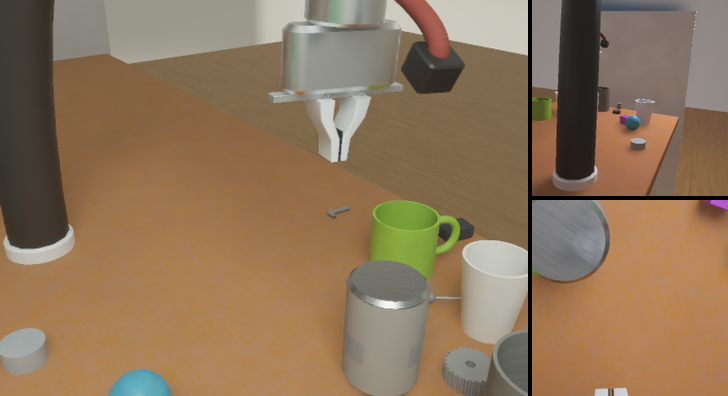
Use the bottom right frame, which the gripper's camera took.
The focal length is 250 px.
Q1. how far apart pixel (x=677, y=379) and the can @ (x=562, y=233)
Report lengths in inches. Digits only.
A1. 12.7

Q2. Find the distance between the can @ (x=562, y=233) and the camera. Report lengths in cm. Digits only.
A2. 18.6

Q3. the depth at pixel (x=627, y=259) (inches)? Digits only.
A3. 12.5

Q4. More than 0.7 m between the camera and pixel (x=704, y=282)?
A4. No.

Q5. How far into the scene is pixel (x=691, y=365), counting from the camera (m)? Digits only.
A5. 0.412

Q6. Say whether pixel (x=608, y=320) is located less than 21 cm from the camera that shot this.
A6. No.

